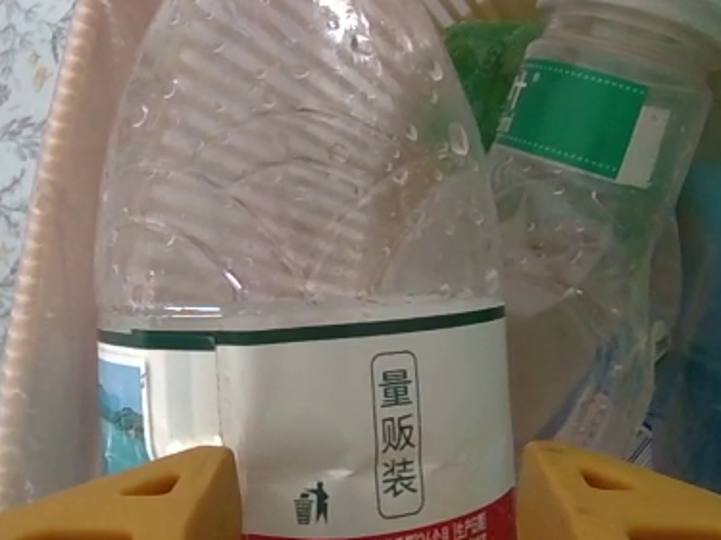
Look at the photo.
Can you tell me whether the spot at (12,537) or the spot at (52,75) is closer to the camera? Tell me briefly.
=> The spot at (12,537), I think.
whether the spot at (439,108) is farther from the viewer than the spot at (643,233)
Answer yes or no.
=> no
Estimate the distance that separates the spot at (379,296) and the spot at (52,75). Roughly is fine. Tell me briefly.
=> About 21 in apart.
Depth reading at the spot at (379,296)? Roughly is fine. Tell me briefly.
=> I'd estimate 4 in.
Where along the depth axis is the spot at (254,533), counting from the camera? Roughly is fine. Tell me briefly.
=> Its depth is about 4 in.
